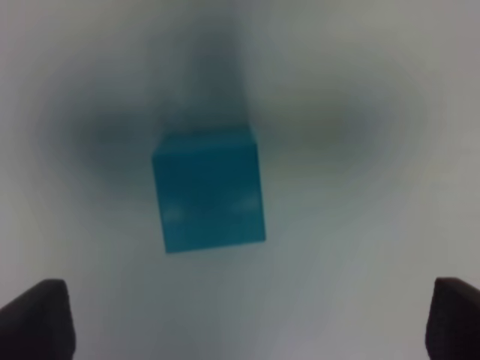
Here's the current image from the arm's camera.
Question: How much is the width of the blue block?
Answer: 3.9 cm

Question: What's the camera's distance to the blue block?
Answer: 17.2 cm

